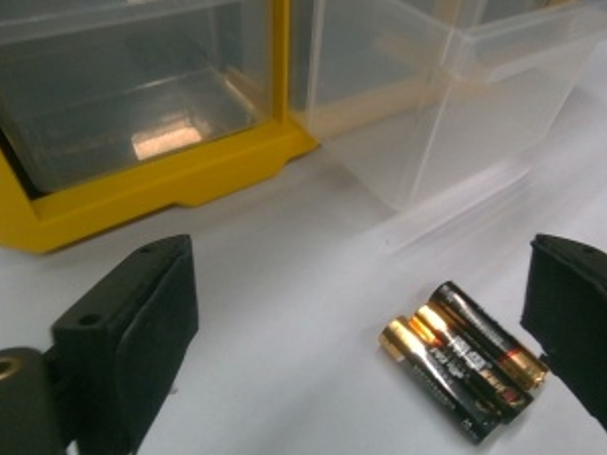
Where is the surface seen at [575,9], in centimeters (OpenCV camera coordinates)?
(9.4, -7.5, 14.8)

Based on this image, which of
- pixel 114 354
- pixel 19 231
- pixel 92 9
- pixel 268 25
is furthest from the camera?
pixel 268 25

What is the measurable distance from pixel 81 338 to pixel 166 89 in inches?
5.81

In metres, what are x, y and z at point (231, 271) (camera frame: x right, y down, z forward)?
(-0.031, 0.020, 0.193)

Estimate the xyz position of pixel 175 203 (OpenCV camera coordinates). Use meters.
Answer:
(-0.064, -0.012, 0.222)

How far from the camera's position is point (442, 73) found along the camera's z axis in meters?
0.143

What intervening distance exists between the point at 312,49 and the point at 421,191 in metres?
0.078

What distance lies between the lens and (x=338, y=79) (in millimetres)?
187

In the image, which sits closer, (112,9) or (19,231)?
(112,9)

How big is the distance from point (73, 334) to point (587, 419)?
173mm

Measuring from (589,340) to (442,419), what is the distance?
9.2cm

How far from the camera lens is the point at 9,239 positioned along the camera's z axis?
0.175 metres

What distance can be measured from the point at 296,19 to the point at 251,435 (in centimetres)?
16.7

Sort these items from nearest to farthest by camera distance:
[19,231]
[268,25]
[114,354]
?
[114,354] → [19,231] → [268,25]

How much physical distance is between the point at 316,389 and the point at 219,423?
36 millimetres

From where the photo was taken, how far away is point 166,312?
3.30 inches

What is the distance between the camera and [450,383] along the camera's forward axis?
0.151 metres

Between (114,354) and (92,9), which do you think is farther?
(92,9)

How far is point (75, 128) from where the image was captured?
0.581 ft

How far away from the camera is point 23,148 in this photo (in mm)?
169

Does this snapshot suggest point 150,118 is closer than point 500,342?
No

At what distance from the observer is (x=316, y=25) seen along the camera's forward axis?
182 mm

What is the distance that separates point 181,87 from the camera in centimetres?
19.3
